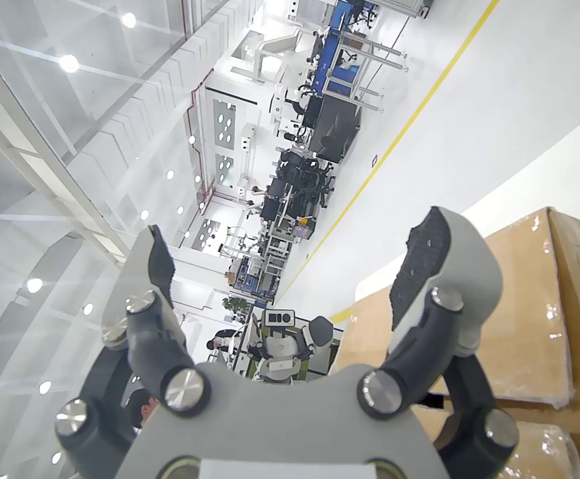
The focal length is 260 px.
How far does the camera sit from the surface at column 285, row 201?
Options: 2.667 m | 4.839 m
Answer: 4.839 m
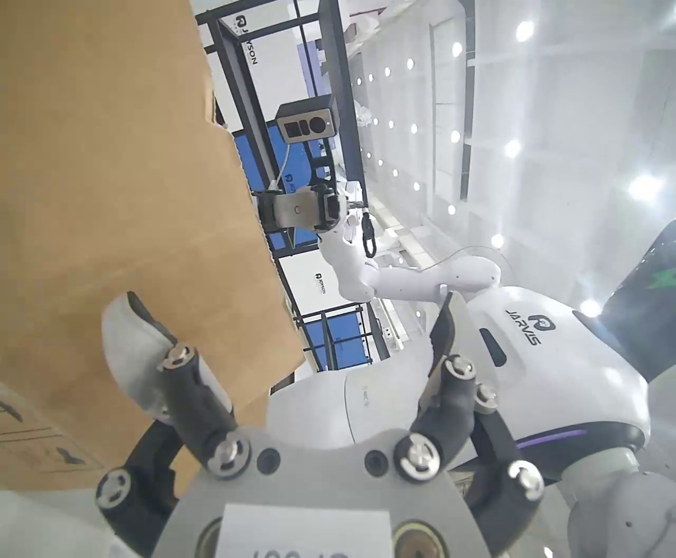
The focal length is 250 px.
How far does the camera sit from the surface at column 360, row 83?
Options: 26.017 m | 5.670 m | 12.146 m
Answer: 5.670 m
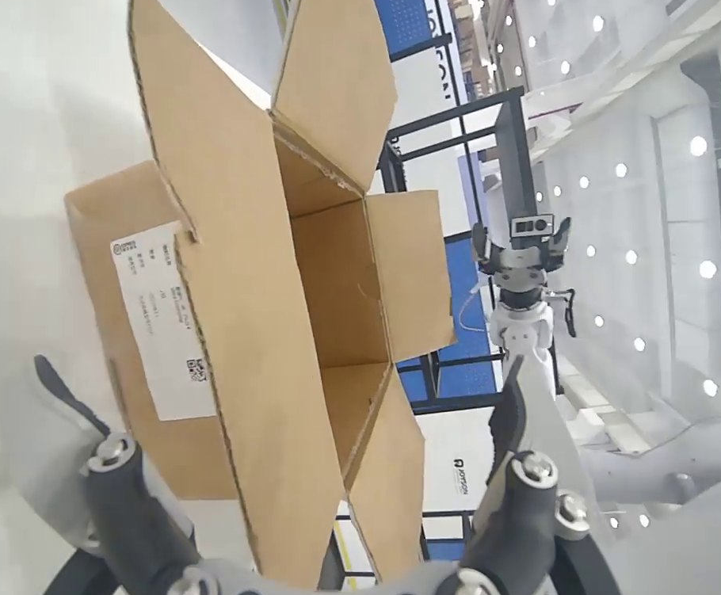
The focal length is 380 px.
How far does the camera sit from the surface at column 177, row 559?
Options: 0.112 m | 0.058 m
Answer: 0.058 m
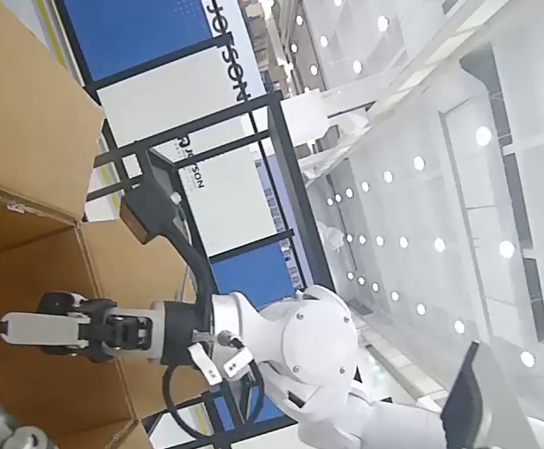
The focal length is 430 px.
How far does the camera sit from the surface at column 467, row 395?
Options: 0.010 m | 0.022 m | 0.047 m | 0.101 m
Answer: 0.101 m
